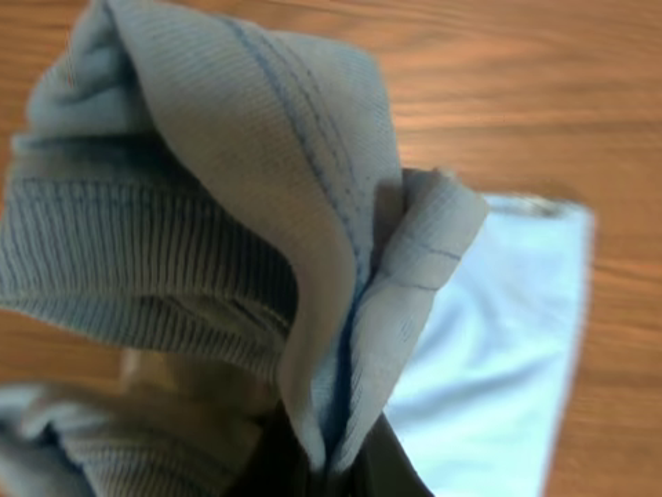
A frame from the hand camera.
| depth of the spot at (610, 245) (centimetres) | 28 |
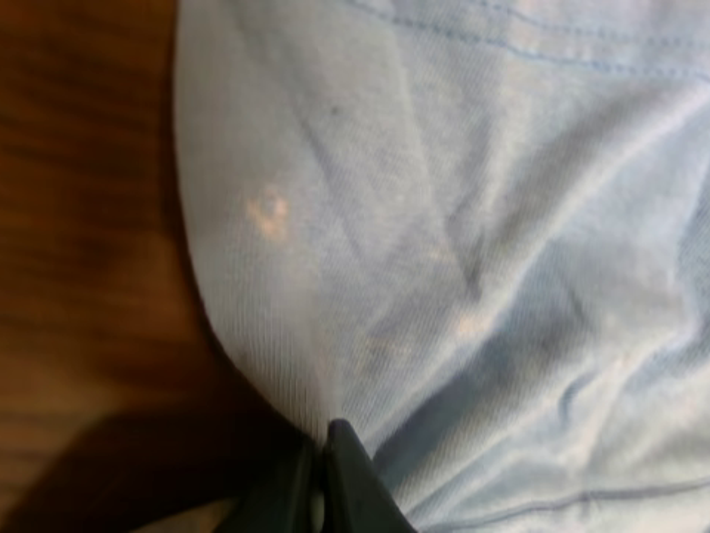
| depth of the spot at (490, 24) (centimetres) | 10 |
